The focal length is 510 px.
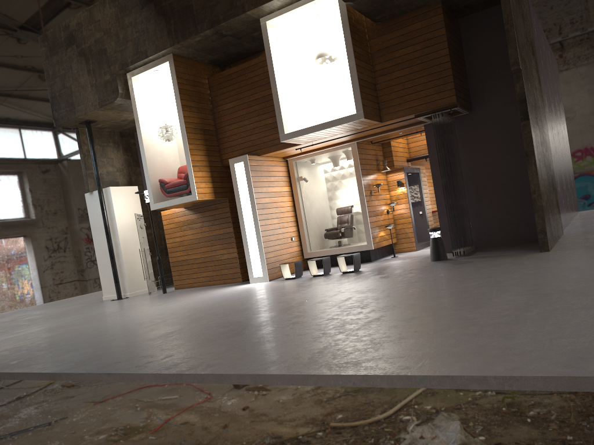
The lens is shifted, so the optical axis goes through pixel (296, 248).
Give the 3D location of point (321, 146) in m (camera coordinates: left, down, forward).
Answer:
(-0.60, -2.53, 12.76)

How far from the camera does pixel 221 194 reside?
1309 centimetres

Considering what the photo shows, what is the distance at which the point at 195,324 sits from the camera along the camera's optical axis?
7456 millimetres

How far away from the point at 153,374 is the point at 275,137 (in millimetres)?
8454

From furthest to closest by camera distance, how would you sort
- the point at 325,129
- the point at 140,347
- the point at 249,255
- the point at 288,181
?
the point at 288,181 → the point at 249,255 → the point at 325,129 → the point at 140,347

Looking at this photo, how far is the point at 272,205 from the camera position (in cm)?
1290

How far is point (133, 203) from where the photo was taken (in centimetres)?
1523

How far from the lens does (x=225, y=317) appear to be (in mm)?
7639

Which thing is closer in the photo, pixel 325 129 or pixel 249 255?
pixel 325 129

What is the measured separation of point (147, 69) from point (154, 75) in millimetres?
447

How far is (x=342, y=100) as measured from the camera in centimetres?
1219

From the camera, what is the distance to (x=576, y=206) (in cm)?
1842

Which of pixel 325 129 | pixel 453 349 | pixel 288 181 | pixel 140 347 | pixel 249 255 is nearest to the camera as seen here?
pixel 453 349

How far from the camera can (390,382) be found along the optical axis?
142 inches

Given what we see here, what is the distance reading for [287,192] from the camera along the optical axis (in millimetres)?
13560

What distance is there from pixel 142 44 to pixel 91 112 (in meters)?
2.48

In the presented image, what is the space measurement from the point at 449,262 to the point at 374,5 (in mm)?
5120

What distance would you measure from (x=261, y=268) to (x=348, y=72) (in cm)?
506

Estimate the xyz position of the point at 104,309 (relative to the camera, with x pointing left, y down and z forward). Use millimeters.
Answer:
(4583, 1468, 12244)

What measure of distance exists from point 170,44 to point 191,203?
3.80m

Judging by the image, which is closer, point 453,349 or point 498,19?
point 453,349

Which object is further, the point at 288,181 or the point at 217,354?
the point at 288,181

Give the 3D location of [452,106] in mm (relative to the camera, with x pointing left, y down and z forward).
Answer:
(-3131, -2855, 10329)
